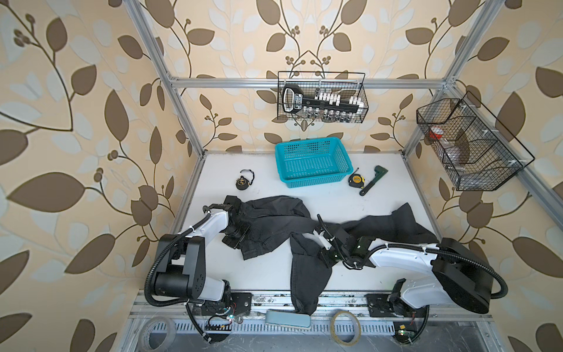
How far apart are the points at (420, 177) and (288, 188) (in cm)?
72.2
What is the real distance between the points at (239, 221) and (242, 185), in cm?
24.7
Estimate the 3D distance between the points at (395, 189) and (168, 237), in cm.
99.3
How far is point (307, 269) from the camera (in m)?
0.809
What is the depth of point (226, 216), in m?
0.642
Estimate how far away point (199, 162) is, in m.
1.249
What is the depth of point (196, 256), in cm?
44.6
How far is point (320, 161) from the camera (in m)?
1.194
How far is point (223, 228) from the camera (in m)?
0.641
